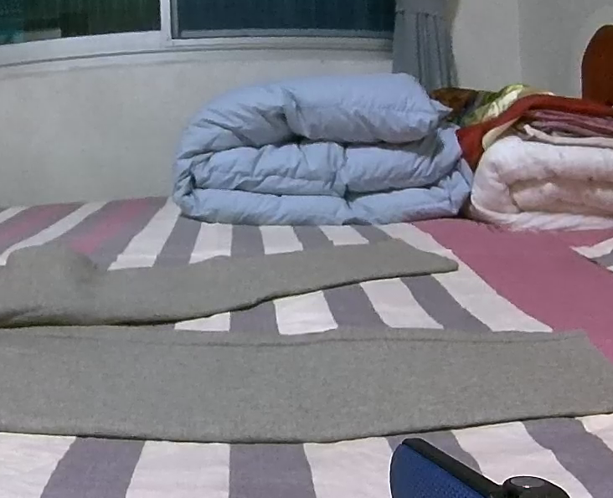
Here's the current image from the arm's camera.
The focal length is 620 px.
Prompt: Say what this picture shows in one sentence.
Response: A grey garment spread out on a striped bed, with folded bedding stacked at the back near a window.

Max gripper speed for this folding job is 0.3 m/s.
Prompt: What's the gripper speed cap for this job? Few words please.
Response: 0.3 m/s

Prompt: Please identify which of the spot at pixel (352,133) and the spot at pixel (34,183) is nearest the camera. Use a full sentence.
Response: Depth-wise, of the spot at pixel (352,133) and the spot at pixel (34,183), the nearer is the spot at pixel (352,133).

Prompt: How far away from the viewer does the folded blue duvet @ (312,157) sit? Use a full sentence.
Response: The range from the camera to the folded blue duvet @ (312,157) is 111.7 cm.

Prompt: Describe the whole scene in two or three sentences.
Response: A bed with a striped white, grey and pink cover has a grey knit garment laid flat across it, with two long parts like trouser legs or sleeves. Behind it are a folded light blue duvet and, to the right, folded white bedding with red and patterned fabrics on top. A window and a grey curtain are at the back, and part of a dark blue and black object shows at the bottom edge.

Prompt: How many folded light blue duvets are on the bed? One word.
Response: One

